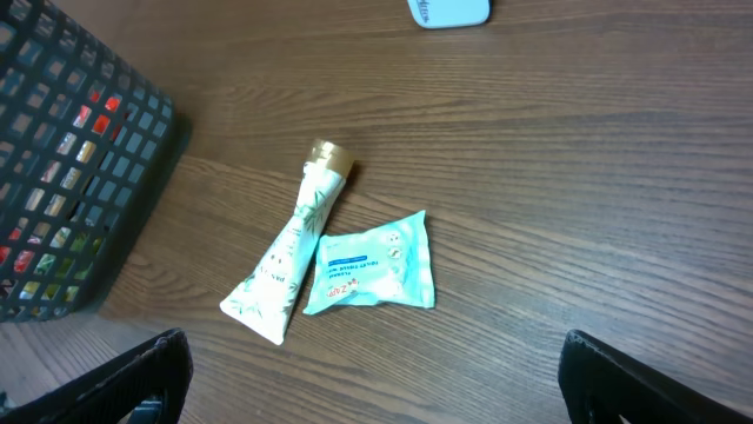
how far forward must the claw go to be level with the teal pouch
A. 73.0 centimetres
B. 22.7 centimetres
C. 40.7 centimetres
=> B.
